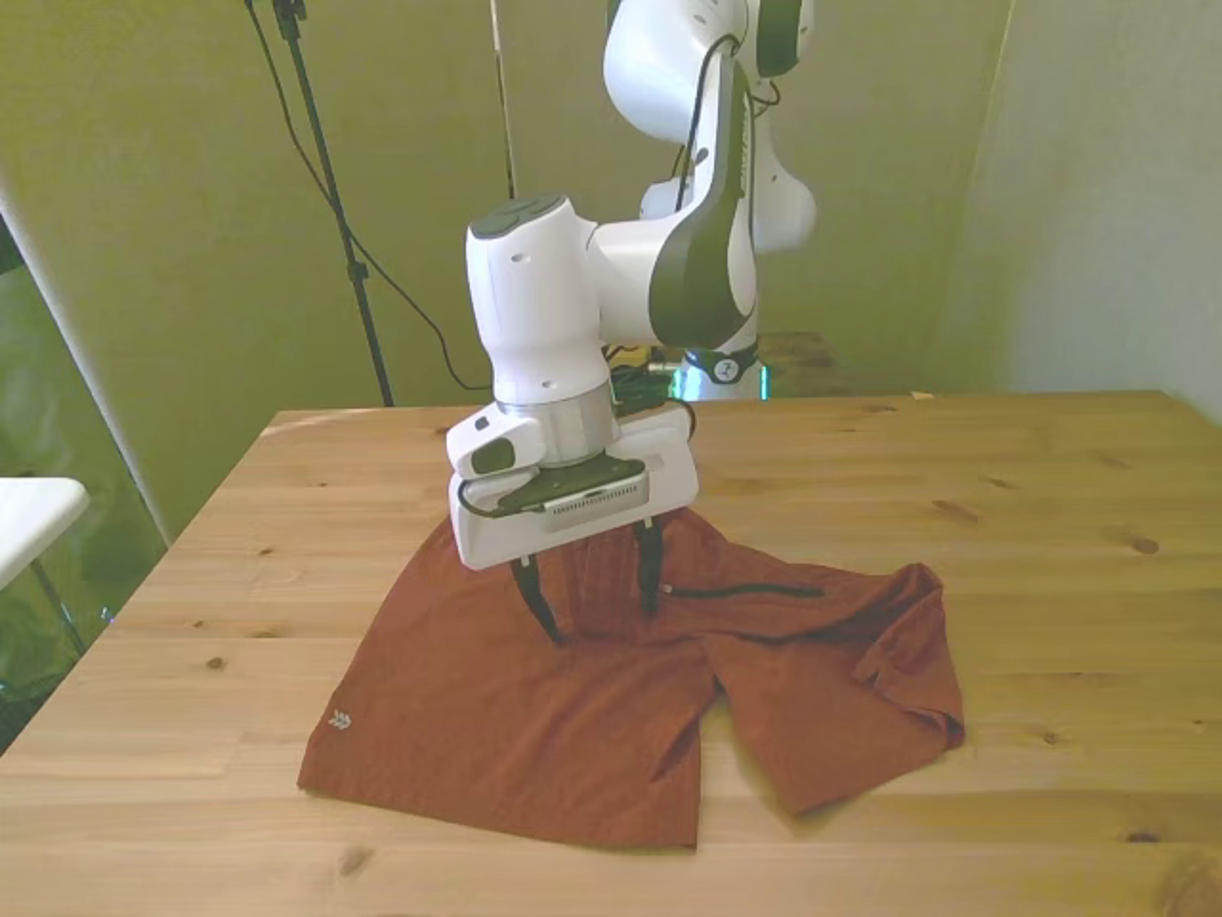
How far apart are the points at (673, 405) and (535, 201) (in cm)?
18.9
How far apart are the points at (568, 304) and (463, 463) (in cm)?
13.4
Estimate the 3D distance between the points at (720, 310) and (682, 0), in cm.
29.7
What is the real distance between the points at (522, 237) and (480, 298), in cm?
5.3
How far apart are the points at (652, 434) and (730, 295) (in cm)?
12.4
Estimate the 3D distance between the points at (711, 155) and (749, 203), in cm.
4.8
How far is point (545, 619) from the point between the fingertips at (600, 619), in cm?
5.5
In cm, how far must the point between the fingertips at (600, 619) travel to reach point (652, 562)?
7.1
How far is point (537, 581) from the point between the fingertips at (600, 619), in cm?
7.9
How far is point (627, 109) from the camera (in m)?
0.660
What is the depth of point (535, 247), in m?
0.484
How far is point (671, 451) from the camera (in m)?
0.591
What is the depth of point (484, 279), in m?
0.497
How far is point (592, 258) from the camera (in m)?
0.555
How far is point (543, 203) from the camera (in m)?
0.498
